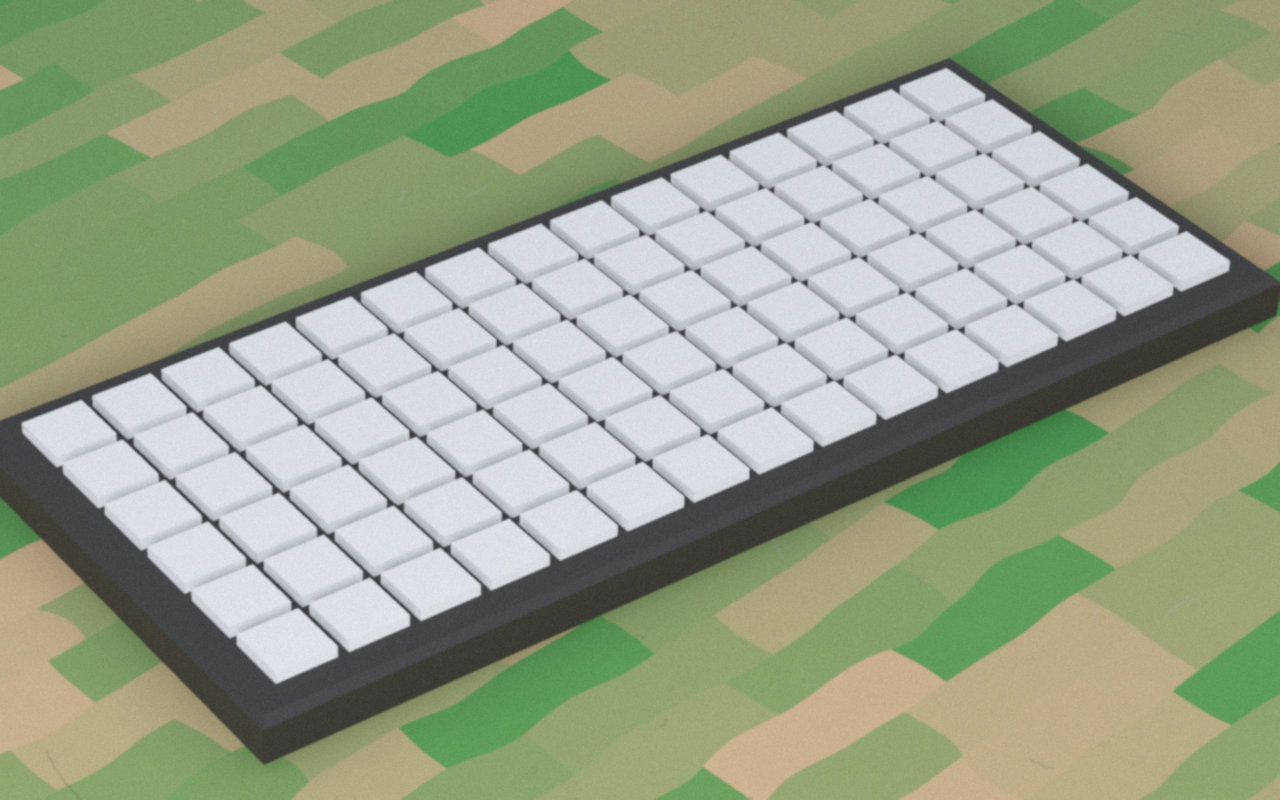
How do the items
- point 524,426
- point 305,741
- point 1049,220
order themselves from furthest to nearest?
1. point 1049,220
2. point 524,426
3. point 305,741

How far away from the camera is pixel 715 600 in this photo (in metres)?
0.954

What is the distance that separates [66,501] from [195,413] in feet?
0.144

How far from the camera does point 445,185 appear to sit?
109.1cm

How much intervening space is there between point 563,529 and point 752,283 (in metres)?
0.110

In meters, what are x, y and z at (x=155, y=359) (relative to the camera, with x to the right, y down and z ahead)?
(-0.120, -0.010, 1.025)

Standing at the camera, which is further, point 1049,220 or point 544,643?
point 1049,220

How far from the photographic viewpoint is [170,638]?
92.0 cm

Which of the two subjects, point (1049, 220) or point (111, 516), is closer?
point (111, 516)

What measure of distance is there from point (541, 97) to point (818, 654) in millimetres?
244

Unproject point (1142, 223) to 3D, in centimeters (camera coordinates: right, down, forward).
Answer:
(12.8, -4.5, 105.4)

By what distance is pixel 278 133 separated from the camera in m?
1.110

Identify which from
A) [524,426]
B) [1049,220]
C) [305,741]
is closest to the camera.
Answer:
[305,741]

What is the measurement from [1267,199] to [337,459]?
277mm

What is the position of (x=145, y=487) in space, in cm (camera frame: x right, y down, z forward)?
(-11.4, 2.0, 95.9)

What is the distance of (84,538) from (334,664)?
0.242 feet

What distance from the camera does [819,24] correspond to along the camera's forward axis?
116.2cm

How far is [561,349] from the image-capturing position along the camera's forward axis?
3.291 ft

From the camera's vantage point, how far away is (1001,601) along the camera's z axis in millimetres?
956

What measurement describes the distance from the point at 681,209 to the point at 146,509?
17.8 cm

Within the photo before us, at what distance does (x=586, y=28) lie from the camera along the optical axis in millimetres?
1157

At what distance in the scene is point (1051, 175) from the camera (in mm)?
1074

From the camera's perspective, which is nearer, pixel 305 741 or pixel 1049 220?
pixel 305 741
